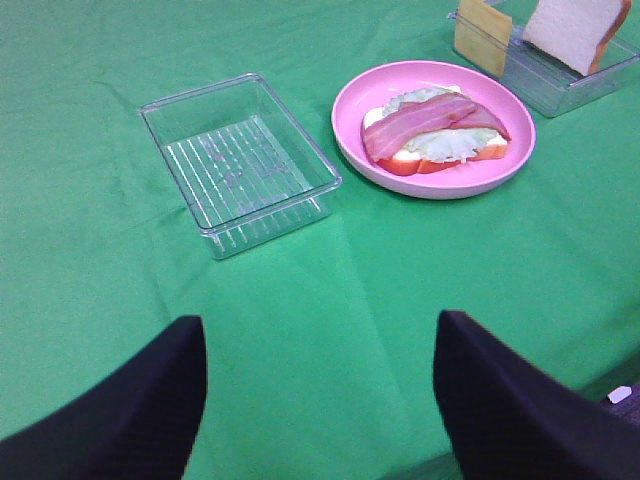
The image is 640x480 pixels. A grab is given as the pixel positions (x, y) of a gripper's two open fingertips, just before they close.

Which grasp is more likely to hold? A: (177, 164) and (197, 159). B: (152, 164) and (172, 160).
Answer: B

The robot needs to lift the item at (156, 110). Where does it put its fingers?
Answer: [[272, 145], [309, 131]]

